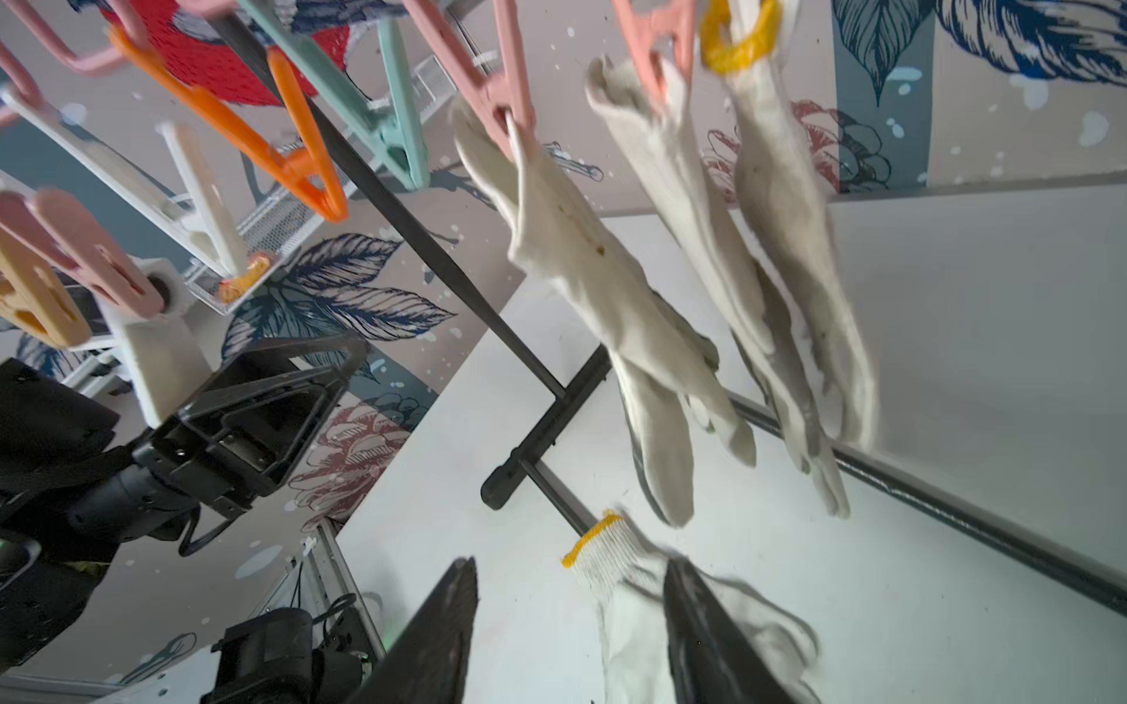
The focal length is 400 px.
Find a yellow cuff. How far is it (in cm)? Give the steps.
Position in the image: (612, 519)
Edge pixels: (563, 565), (616, 513)
Apparent size = sqrt((616 - 563)**2 + (565 - 513)**2) = 74 px
True size ~ 6.8 cm
Depth = focal length * true size / apparent size = 400 * 6.8 / 74 = 36.8 cm
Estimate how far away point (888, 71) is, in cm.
42.3
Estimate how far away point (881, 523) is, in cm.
29.7
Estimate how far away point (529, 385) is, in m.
0.610
